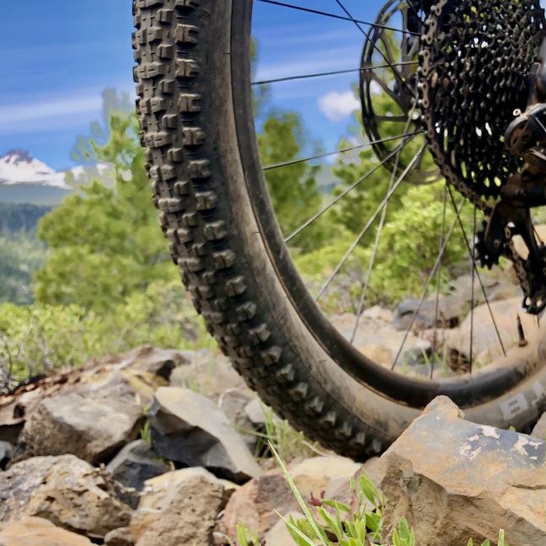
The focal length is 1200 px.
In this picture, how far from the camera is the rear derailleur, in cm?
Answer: It's about 94.5 cm away.
